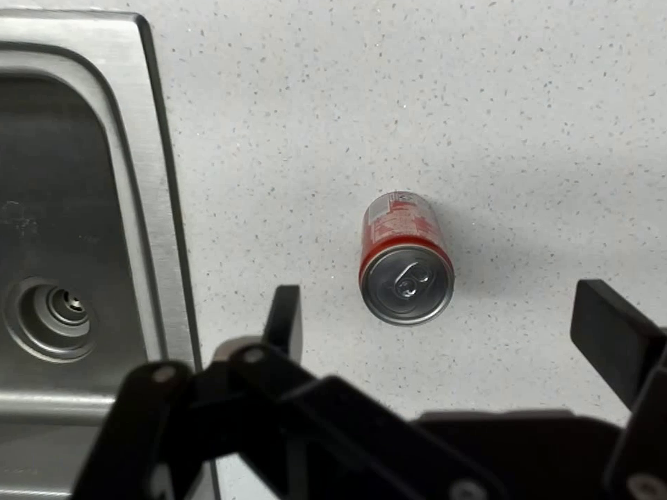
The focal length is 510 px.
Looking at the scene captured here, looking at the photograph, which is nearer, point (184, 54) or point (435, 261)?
point (435, 261)

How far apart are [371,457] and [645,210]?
38.2cm

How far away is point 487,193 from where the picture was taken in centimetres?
38.3

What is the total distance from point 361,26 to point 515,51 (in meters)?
0.105

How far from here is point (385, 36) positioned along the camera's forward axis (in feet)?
1.141

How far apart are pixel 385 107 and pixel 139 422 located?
311mm

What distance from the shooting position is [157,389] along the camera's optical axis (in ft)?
0.338

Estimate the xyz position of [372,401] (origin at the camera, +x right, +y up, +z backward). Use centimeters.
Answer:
(0.7, -2.8, -9.3)

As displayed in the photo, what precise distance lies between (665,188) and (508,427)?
35.7cm

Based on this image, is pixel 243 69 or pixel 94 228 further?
pixel 94 228

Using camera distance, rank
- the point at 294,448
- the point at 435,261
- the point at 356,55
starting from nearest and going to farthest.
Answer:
the point at 294,448
the point at 435,261
the point at 356,55

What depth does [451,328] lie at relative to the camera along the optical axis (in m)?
0.430

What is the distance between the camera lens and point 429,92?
0.359m

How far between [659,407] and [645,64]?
13.08 inches

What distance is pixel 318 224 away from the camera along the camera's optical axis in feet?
1.323

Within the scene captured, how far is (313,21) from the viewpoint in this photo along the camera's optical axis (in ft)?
1.140

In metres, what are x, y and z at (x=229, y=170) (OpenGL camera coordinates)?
(-0.079, 0.061, -0.391)

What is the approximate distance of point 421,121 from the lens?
0.367m

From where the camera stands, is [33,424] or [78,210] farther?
[33,424]

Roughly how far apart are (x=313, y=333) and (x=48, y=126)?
0.327m

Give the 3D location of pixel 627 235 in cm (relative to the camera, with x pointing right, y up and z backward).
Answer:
(22.5, 1.1, -38.7)

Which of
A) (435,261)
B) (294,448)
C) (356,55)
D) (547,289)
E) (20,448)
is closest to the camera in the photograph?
(294,448)

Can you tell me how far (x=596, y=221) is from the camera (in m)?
0.385
